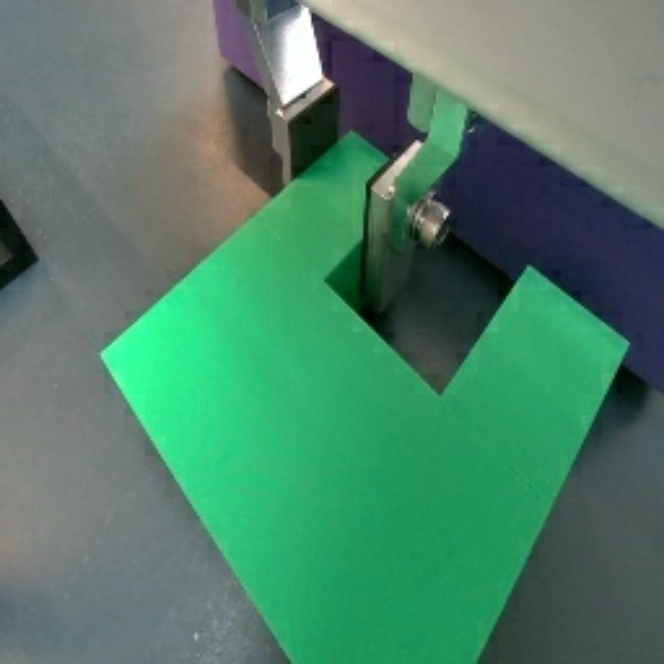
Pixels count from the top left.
Q1. distance camera pixel (201, 97)
A: 13.8 centimetres B: 21.0 centimetres C: 9.1 centimetres D: 6.0 centimetres
A1. B

Q2. Tell me if pixel (455, 289) is farther away than pixel (37, 590).
A: Yes B: No
A2. A

Q3. What's the distance from my viewpoint to pixel (470, 481)?
A: 16.1 centimetres B: 10.3 centimetres
A3. B

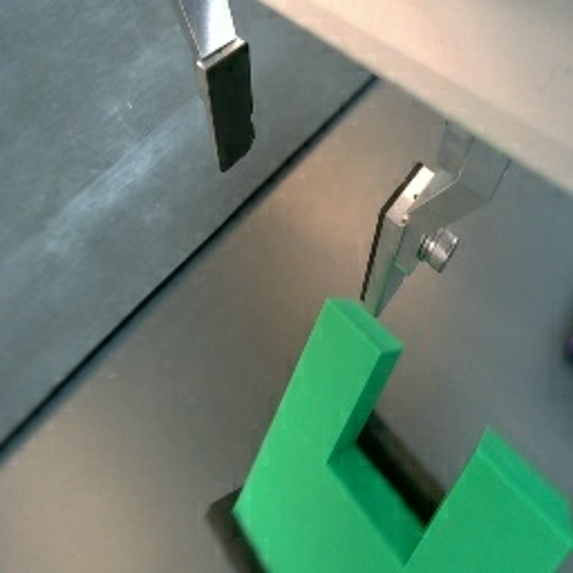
Q4. distance camera pixel (144, 419)
A: 47.8 centimetres B: 24.7 centimetres
A4. B

Q5. Tell me if pixel (330, 327) is farther away than pixel (498, 325).
A: Yes B: No
A5. B

Q6. What's the distance from my viewpoint to pixel (164, 269)?
A: 29.0 centimetres B: 42.4 centimetres C: 62.0 centimetres D: 19.9 centimetres
A6. A

